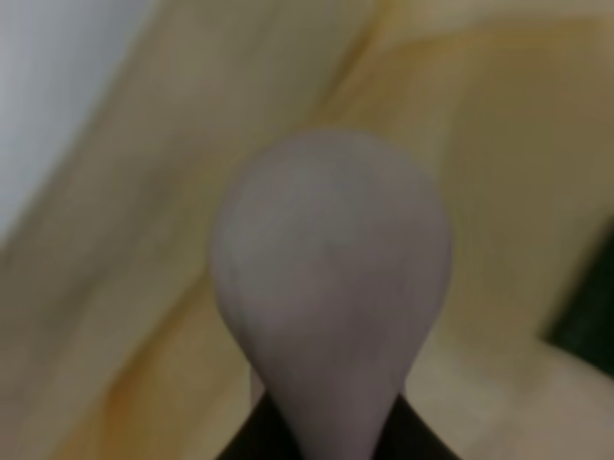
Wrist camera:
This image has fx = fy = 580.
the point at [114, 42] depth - 149 mm
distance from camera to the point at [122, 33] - 149 mm
